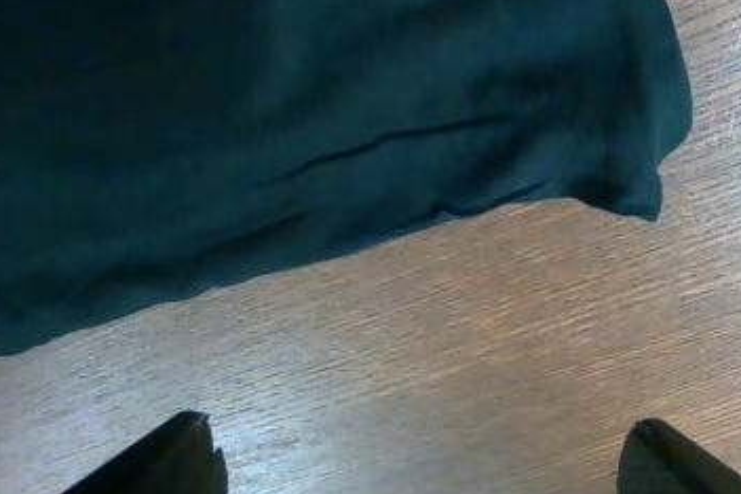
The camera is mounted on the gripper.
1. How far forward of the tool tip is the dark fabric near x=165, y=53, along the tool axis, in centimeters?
12.9 cm
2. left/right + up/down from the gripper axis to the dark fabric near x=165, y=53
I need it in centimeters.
7.6 cm left and 2.7 cm up
